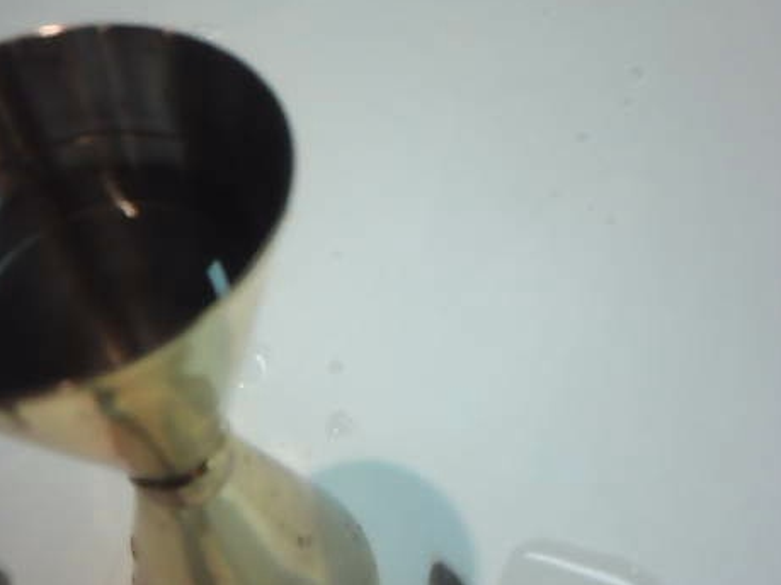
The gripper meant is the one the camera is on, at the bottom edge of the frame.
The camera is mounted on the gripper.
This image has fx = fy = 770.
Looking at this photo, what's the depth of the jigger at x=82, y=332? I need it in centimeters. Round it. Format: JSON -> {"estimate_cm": 9}
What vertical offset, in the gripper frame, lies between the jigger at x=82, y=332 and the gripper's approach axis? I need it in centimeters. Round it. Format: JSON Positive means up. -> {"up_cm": 3}
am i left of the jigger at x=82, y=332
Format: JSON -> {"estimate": false}
